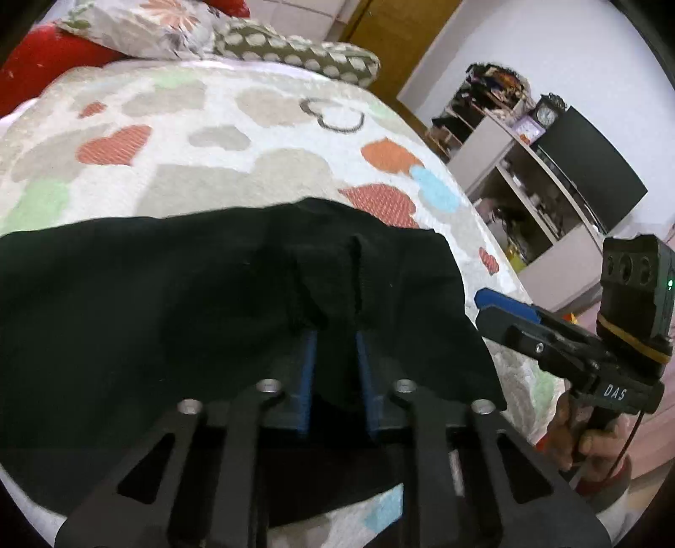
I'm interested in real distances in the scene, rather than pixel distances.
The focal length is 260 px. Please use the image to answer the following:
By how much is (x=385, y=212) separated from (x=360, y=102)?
35.8 cm

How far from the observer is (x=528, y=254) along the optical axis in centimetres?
121.8

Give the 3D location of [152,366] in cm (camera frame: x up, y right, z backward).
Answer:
(-4.3, -8.7, -9.7)

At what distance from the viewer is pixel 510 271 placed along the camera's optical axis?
1.101ft

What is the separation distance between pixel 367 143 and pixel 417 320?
0.275 m

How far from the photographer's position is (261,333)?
0.130 meters

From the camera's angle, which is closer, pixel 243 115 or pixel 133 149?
pixel 133 149

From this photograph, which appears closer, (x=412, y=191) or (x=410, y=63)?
(x=412, y=191)

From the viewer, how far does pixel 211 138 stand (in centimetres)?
22.5

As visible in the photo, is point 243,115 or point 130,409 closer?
point 130,409

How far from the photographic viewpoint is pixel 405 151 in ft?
1.208

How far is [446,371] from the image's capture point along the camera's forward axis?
16.2 cm

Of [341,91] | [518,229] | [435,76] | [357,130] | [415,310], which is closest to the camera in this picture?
[415,310]

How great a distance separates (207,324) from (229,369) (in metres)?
0.025

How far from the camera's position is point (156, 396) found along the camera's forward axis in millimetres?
92

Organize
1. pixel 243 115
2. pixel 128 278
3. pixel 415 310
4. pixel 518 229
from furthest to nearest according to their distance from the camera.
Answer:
pixel 518 229
pixel 243 115
pixel 415 310
pixel 128 278

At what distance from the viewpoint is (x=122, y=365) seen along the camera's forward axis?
0.286ft

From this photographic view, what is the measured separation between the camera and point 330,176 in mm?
260

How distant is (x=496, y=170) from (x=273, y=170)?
156.0 cm

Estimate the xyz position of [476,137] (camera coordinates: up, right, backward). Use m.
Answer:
(0.902, 0.922, -1.329)

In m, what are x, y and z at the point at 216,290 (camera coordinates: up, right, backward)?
(-0.007, -0.060, -0.125)

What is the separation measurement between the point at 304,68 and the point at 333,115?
280 millimetres

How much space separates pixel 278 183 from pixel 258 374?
16.9 cm
